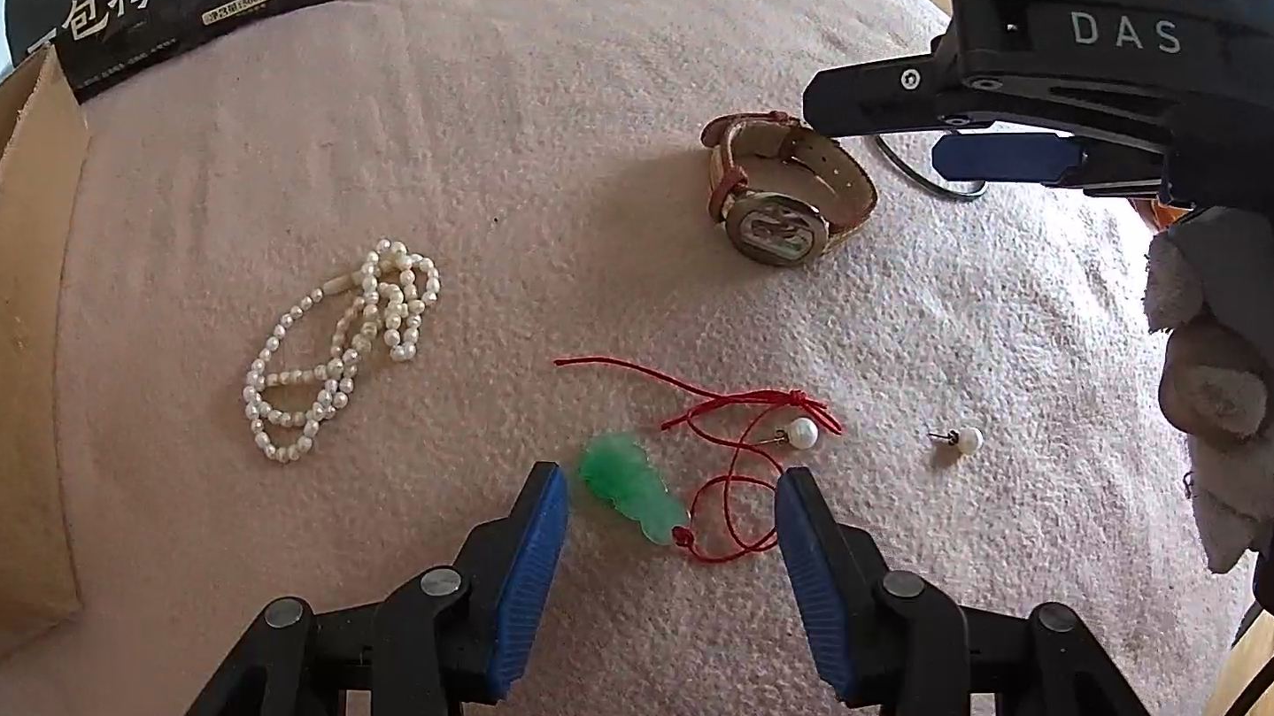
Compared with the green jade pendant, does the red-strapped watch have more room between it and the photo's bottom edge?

yes

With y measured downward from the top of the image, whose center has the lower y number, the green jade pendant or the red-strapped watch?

the red-strapped watch

